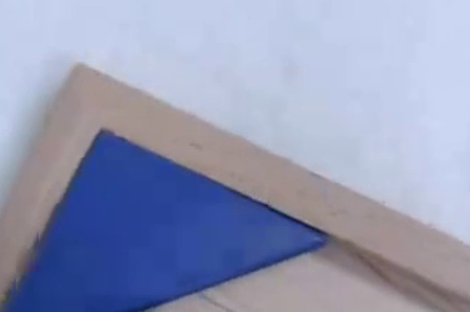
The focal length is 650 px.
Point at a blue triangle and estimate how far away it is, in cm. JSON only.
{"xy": [135, 242], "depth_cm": 12.4}
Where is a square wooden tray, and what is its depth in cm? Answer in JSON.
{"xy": [434, 261], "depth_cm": 13.1}
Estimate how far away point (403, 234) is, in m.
0.131
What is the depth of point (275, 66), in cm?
13.0
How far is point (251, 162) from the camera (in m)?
0.129
